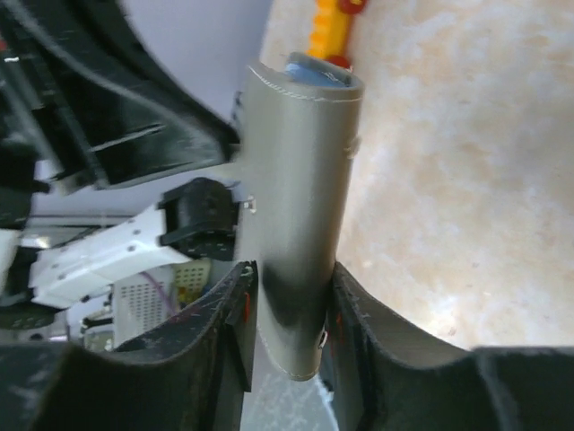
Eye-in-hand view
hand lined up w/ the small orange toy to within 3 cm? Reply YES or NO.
NO.
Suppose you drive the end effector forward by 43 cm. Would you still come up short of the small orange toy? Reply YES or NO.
NO.
